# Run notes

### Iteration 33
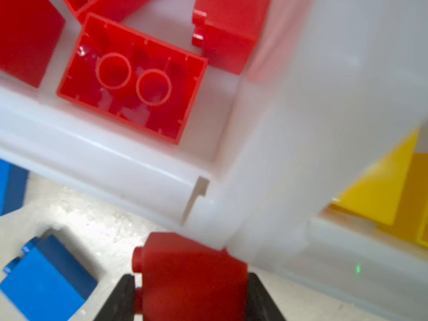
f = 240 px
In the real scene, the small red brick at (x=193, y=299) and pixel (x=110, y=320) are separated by 0.03 m, point to point.
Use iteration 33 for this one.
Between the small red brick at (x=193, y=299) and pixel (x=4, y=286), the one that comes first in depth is the small red brick at (x=193, y=299).
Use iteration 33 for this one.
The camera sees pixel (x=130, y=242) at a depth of 0.14 m.

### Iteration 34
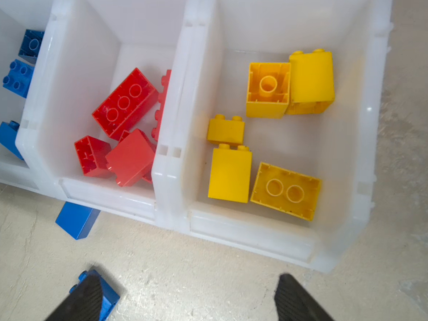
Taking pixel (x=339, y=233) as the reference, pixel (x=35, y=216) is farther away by 0.11 m.
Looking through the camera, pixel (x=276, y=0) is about 0.18 m away.
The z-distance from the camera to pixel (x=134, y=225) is 0.24 m.
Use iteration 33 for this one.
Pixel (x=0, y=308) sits 0.14 m from the camera.
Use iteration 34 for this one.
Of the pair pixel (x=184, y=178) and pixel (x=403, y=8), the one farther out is pixel (x=403, y=8).
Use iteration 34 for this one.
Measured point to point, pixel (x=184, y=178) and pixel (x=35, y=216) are 0.21 m apart.
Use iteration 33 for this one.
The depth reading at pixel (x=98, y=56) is 0.10 m.
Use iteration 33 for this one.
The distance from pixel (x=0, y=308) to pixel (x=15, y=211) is 0.06 m.
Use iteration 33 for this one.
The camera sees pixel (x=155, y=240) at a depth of 0.09 m.
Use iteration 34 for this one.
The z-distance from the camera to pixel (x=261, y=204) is 0.21 m.
